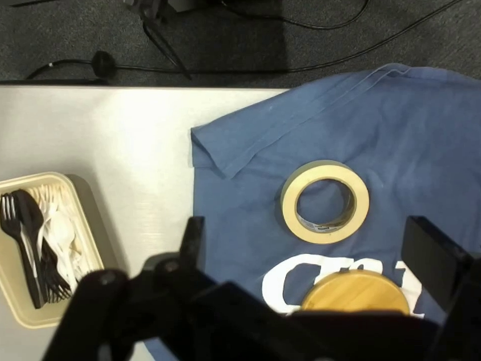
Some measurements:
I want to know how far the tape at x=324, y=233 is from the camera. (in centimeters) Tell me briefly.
The tape at x=324, y=233 is at a depth of 50.1 centimeters.
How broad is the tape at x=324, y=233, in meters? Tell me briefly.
In reality, the tape at x=324, y=233 is 0.112 meters wide.
